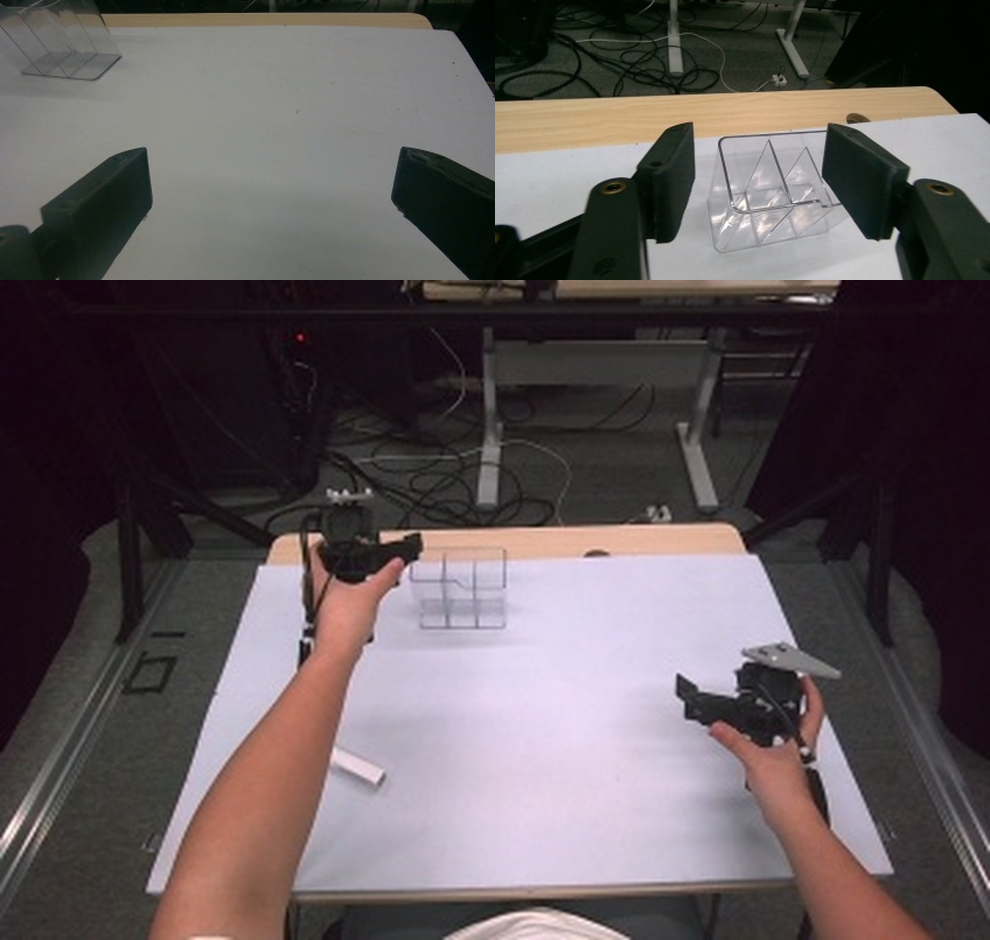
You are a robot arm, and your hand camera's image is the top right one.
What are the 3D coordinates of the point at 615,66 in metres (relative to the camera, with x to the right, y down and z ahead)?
(-0.649, -0.375, 1.290)

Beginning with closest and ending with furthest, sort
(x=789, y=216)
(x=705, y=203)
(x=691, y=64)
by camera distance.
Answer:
(x=789, y=216)
(x=705, y=203)
(x=691, y=64)

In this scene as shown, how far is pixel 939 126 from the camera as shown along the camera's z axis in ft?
1.383

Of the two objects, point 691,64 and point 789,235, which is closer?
point 789,235

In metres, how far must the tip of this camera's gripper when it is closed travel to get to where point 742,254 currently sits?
0.169

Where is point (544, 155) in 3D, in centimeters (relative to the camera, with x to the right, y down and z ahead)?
(-20.8, 1.6, 26.4)

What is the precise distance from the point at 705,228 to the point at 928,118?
415 mm

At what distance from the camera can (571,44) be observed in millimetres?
1325

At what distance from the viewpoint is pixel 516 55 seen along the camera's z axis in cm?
114.7

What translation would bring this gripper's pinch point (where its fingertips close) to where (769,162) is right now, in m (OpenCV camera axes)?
(0.014, 0.018, 0.115)

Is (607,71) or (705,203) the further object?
(607,71)

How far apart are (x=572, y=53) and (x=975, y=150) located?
1600mm

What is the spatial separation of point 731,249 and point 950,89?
1.216 metres

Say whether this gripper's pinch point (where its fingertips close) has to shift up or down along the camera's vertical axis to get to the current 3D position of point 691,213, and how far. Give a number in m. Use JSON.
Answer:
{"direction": "down", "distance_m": 0.072}

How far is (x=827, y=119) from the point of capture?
41.1 cm

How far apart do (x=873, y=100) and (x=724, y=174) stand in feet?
1.297

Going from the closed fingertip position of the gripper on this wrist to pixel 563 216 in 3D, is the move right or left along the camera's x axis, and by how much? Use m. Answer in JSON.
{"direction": "left", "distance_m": 0.176}

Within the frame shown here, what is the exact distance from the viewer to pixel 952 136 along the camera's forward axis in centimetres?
41.4

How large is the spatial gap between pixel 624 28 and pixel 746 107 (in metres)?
1.442

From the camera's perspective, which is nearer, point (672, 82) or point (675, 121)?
point (675, 121)

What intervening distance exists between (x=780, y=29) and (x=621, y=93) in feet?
3.798

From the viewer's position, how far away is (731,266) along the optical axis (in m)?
0.233

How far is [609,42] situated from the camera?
4.587 feet

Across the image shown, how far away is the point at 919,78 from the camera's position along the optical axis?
117.0 centimetres

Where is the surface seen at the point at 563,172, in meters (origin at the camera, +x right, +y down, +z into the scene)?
(-0.183, 0.033, 0.257)

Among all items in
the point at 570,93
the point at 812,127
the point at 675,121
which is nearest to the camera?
the point at 675,121

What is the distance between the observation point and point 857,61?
130.8 cm
